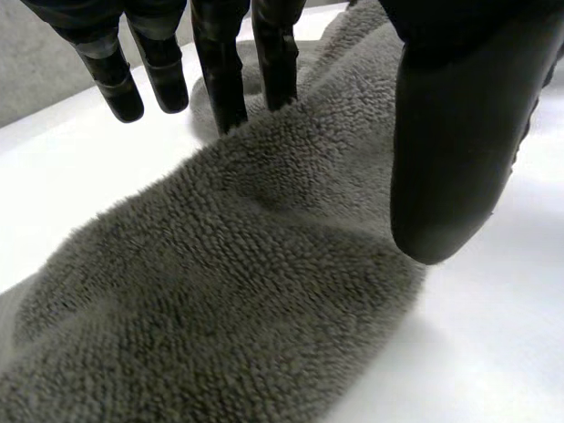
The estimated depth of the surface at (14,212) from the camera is 29 cm.
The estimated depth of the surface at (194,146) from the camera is 32 cm.
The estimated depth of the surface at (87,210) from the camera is 27 cm.
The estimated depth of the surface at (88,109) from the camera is 52 cm.
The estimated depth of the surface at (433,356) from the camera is 13 cm.
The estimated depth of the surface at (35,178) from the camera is 34 cm.
